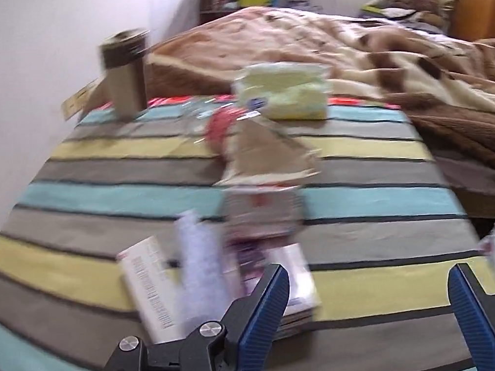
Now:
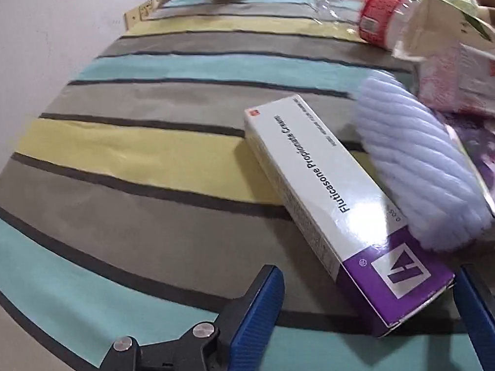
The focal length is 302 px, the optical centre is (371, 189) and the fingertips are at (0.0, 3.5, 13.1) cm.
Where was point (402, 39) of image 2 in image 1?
[235, 158]
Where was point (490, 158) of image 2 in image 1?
[254, 275]
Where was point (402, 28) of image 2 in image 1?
[233, 148]
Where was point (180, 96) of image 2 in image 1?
[87, 227]
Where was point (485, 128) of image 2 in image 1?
[258, 249]
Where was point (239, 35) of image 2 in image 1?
[127, 163]
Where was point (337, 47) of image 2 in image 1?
[194, 168]
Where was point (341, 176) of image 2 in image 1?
[165, 301]
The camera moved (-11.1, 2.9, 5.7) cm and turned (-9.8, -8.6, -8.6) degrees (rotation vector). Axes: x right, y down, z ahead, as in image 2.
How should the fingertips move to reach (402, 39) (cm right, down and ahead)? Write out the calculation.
Match in image 1: (235, 158)
Lens distortion: too large to triangulate
Depth: about 22.8 cm
Right of the camera: about 2.6 cm
Down from the camera: about -12.5 cm
From the fingertips = (right, down, depth) - fingertips = (2.6, -12.5, 22.8) - (0.0, 3.5, 13.1) = (2.6, -16.0, 9.7) cm
Between the fingers? no
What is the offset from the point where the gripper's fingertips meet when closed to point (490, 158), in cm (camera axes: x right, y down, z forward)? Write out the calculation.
Match in image 1: (254, 275)
Lens distortion: too large to triangulate
Depth: about 14.0 cm
Right of the camera: about 5.9 cm
Down from the camera: about -1.6 cm
From the fingertips = (right, down, depth) - fingertips = (5.9, -1.6, 14.0) - (0.0, 3.5, 13.1) = (5.9, -5.1, 0.9) cm
Between the fingers? no
